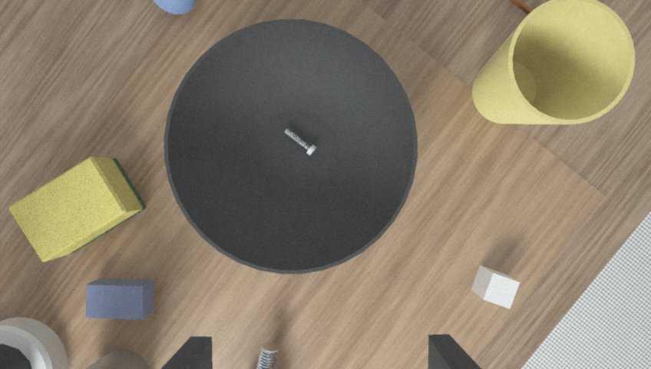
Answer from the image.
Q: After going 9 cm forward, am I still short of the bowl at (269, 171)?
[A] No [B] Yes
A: B
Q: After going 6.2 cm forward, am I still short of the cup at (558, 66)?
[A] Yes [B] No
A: A
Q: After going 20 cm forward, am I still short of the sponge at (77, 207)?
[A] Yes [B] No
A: B
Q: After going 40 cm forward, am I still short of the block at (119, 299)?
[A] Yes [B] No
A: B
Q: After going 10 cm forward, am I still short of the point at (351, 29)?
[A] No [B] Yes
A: B
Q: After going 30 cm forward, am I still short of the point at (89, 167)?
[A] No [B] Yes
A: A
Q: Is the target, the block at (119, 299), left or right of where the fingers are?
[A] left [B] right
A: A
